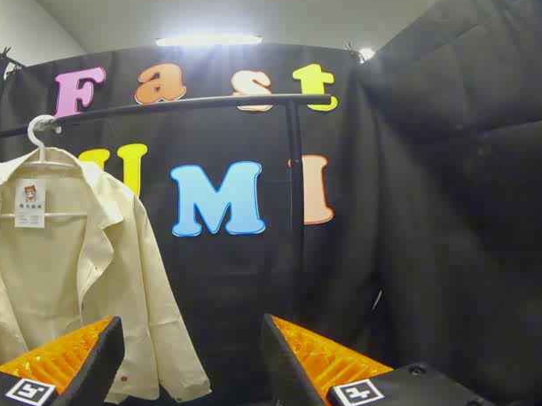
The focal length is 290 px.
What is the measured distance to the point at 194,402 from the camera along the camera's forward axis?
90.2 cm

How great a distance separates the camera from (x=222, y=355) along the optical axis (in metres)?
0.948

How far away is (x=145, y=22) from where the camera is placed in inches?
71.23

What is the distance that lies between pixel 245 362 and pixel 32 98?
159.7 cm

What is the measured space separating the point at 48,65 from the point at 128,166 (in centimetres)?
78.2

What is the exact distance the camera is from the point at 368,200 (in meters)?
1.074

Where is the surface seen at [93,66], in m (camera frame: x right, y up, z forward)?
(-0.728, 0.693, 0.925)

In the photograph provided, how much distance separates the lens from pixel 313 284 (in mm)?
1067

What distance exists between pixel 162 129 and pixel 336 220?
75.9 cm

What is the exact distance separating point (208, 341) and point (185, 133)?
0.894 meters

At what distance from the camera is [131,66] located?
0.963 meters

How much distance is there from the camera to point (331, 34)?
7.149 ft

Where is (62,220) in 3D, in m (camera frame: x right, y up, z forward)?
(-0.335, -0.034, 0.371)

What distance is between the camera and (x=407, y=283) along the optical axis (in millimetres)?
888

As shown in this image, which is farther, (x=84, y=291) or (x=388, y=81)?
(x=388, y=81)

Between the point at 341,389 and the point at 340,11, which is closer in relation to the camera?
the point at 341,389

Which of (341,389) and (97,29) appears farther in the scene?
(97,29)
